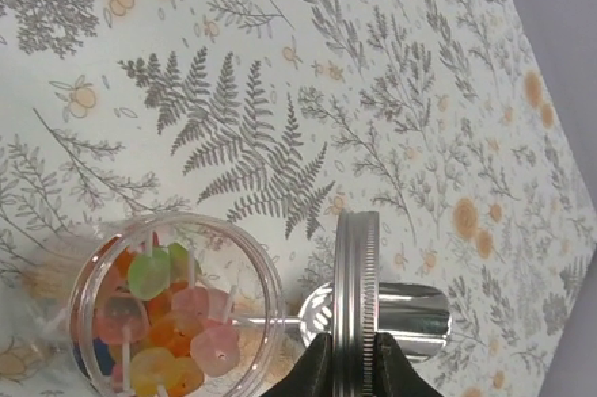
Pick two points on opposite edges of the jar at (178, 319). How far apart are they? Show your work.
True span ~ 12.3 cm
Endpoints: (40, 251), (269, 365)
Span in the image = sqrt((269 - 40)**2 + (365 - 251)**2) = 256 px
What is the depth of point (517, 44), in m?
0.57
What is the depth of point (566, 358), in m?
0.67
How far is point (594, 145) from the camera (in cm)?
66.7
